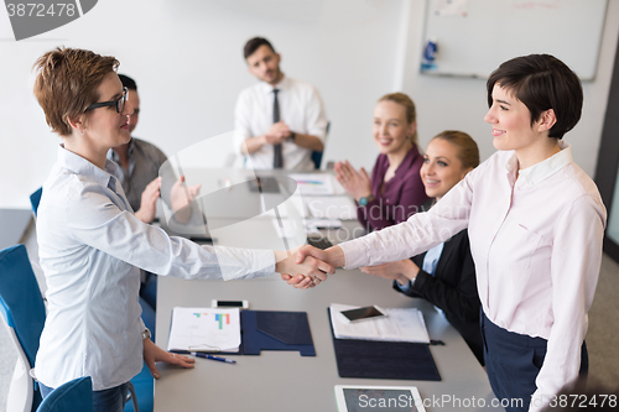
Q1. How far does the camera sit from the pen at pixel <213, 358>? Tell me briefly.
A1. 2.32 m, roughly.

Q2. How far does the camera sit from the smartphone at pixel <363, 313>? Tell me briefly.
A2. 2.60 m, roughly.

Q3. How far does the camera sit from the document at pixel <381, 326>? Tell me briefly.
A3. 2.54 m, roughly.

